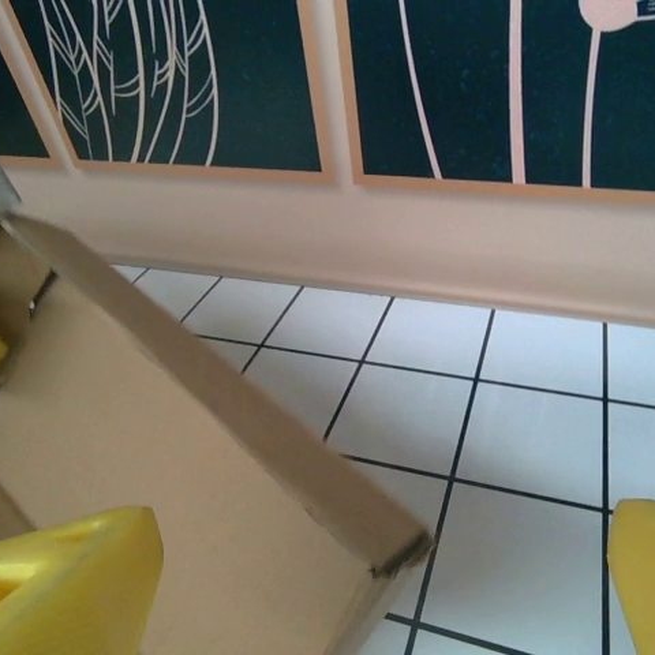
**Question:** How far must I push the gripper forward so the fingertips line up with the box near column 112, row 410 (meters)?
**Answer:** The remaining forward travel before the fingers are even with the box near column 112, row 410 is 0.184m.

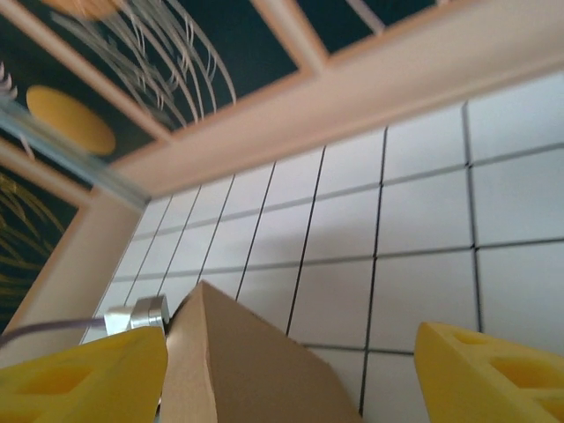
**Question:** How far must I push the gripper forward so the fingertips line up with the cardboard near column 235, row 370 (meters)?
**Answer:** The remaining forward travel before the fingers are even with the cardboard near column 235, row 370 is 0.072m.

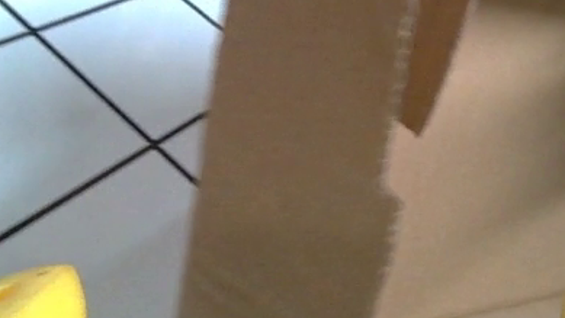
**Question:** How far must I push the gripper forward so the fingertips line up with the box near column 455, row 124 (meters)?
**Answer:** The remaining forward travel before the fingers are even with the box near column 455, row 124 is 0.118m.

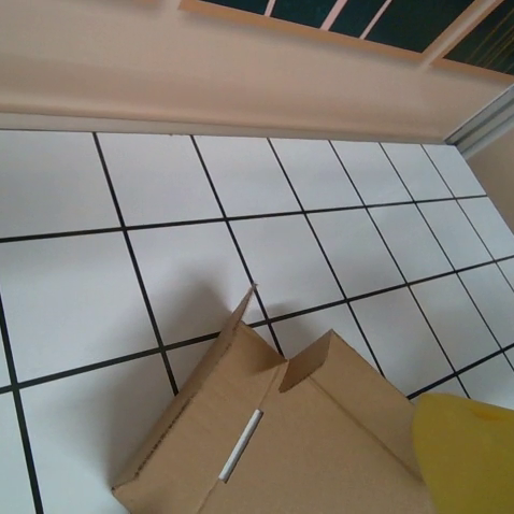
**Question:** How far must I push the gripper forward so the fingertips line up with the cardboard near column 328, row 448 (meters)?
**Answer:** The remaining forward travel before the fingers are even with the cardboard near column 328, row 448 is 0.158m.

